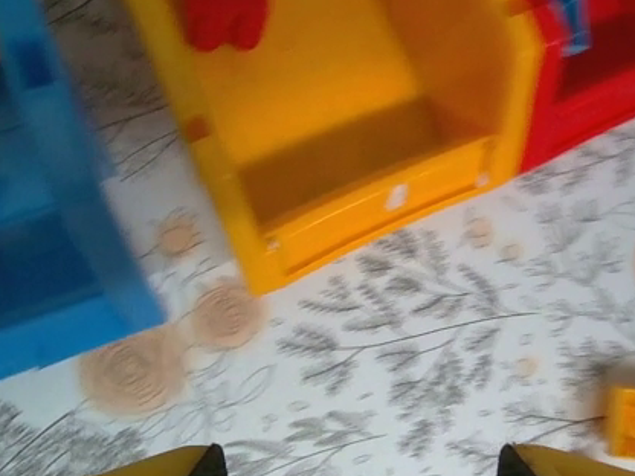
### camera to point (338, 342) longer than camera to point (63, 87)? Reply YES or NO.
YES

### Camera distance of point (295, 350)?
about 25 cm

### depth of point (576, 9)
about 26 cm

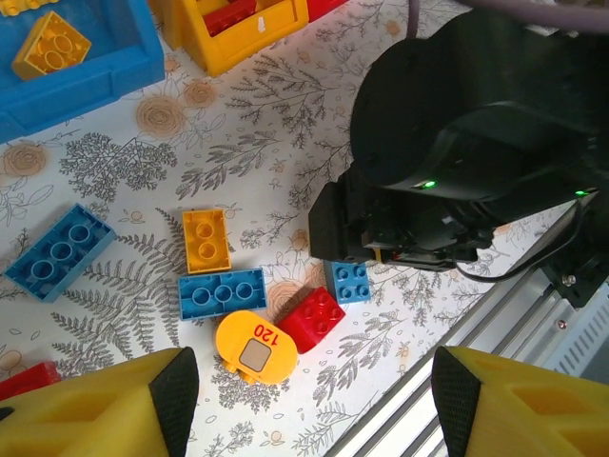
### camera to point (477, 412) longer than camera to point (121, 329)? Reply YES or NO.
NO

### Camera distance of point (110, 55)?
about 26 cm

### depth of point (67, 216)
about 26 cm

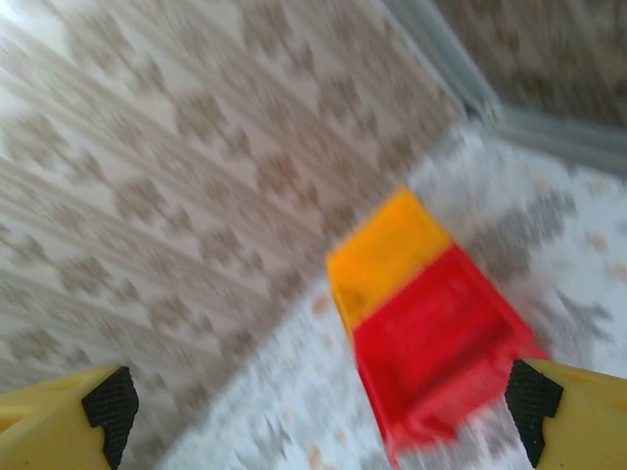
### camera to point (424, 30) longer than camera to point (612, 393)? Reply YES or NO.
YES

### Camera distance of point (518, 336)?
about 28 cm

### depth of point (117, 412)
about 9 cm

